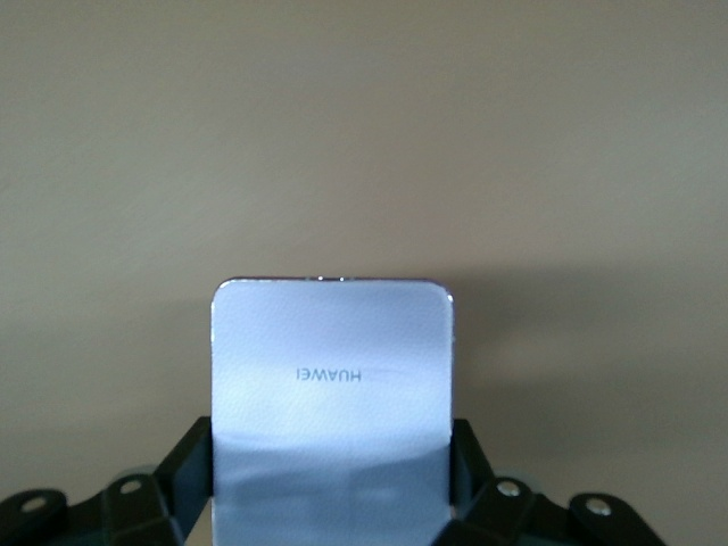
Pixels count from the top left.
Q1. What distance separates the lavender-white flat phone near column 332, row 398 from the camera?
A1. ~13.3 centimeters

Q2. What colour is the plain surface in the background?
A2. The background surface is beige-grey.

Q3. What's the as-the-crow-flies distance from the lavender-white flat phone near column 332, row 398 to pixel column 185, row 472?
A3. ~4.6 centimeters

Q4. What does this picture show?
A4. A pale, rounded-corner device with upside-down brand lettering is held between two black gripper fingers against a plain beige-grey surface.

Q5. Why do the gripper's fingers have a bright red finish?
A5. They aren't red; the gripper's fingers are black.

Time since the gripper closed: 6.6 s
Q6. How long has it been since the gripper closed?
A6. 6.6 s

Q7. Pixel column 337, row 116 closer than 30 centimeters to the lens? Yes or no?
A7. Yes

